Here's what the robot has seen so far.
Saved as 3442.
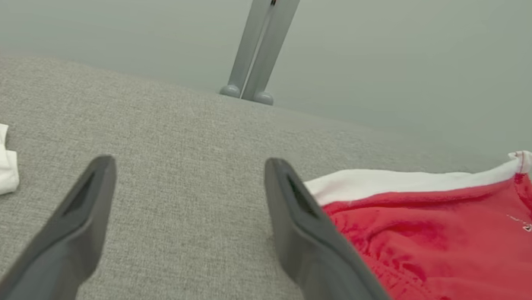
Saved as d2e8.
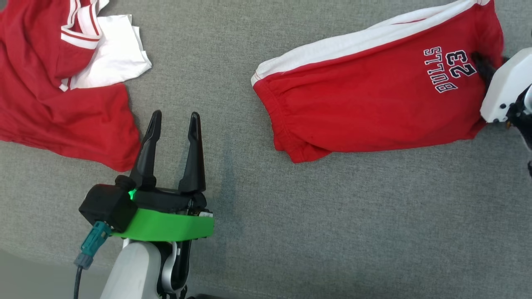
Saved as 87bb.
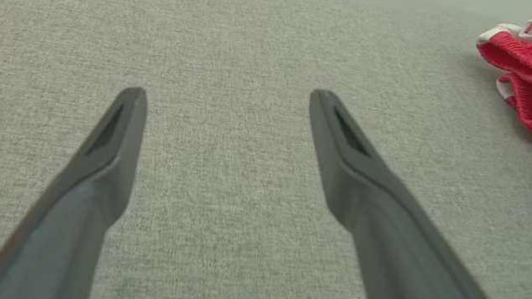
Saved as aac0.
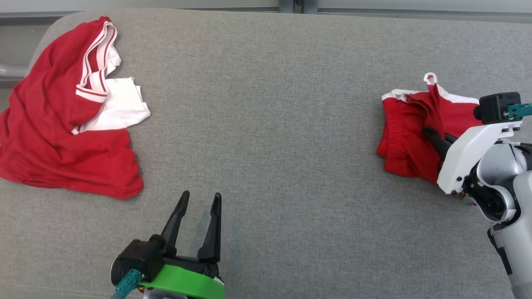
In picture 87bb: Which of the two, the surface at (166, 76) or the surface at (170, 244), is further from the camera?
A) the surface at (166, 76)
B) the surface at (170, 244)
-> A
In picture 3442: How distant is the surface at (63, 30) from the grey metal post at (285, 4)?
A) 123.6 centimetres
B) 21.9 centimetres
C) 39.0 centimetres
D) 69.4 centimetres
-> C
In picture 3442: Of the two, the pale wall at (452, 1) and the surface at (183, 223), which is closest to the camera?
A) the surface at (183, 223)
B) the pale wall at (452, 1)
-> A
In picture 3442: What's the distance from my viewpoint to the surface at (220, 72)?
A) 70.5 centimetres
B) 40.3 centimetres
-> A
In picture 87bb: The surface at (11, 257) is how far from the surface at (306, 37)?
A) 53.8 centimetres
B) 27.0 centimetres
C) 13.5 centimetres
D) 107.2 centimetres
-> B
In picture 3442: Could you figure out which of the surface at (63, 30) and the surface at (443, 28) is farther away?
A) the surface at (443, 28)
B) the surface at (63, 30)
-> A
